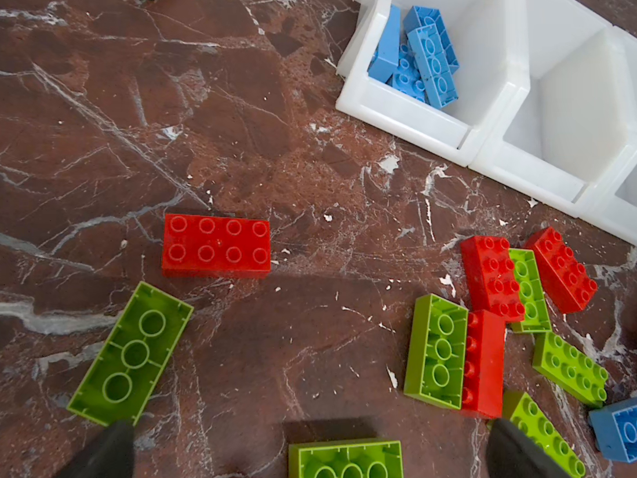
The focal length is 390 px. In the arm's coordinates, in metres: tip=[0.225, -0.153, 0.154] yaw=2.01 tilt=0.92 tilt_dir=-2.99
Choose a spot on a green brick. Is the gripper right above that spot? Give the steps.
Green brick: pixel (120, 381)
Spot straight below the gripper: (211, 421)
Gap right in the image ≈ -0.050 m
Gap up in the image ≈ 0.019 m
Image right, in the arm's axes = (cos(yaw), sin(yaw)) = (cos(2.01), sin(2.01)) = (-0.425, 0.905)
Image up, in the arm's axes = (-sin(yaw), cos(yaw)) = (-0.905, -0.425)
Move = gap right · image right + gap up · image up = -0.050 · (-0.425, 0.905) + 0.019 · (-0.905, -0.425) = (0.004, -0.053) m
Target = tip + move = (0.225, -0.153) + (0.004, -0.053) = (0.229, -0.206) m
Length of the move = √(0.004² + (-0.053)²) = 0.053 m
Lined up (within 0.02 m)? 0.053 ≥ 0.02, so no
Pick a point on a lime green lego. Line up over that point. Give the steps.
Lime green lego: pixel (436, 352)
Spot straight below the gripper: (211, 421)
Gap right in the image ≈ 0.140 m
Gap up in the image ≈ 0.037 m
Image right, in the arm's axes = (cos(yaw), sin(yaw)) = (cos(2.01), sin(2.01)) = (-0.425, 0.905)
Image up, in the arm's axes = (-sin(yaw), cos(yaw)) = (-0.905, -0.425)
Move = gap right · image right + gap up · image up = 0.140 · (-0.425, 0.905) + 0.037 · (-0.905, -0.425) = (-0.093, 0.111) m
Target = tip + move = (0.225, -0.153) + (-0.093, 0.111) = (0.132, -0.042) m
Length of the move = √((-0.093)² + 0.111²) = 0.145 m
Lined up before the move (within 0.02 m)? 0.145 ≥ 0.02, so no
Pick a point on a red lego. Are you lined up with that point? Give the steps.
Red lego: pixel (213, 246)
Spot straight below the gripper: (211, 421)
Gap right in the image ≈ -0.011 m
Gap up in the image ≈ 0.089 m
Image right, in the arm's axes = (cos(yaw), sin(yaw)) = (cos(2.01), sin(2.01)) = (-0.425, 0.905)
Image up, in the arm's axes = (-sin(yaw), cos(yaw)) = (-0.905, -0.425)
Move = gap right · image right + gap up · image up = -0.011 · (-0.425, 0.905) + 0.089 · (-0.905, -0.425) = (-0.076, -0.048) m
Target = tip + move = (0.225, -0.153) + (-0.076, -0.048) = (0.149, -0.201) m
Length of the move = √((-0.076)² + (-0.048)²) = 0.090 m
Lined up (within 0.02 m)? 0.090 ≥ 0.02, so no
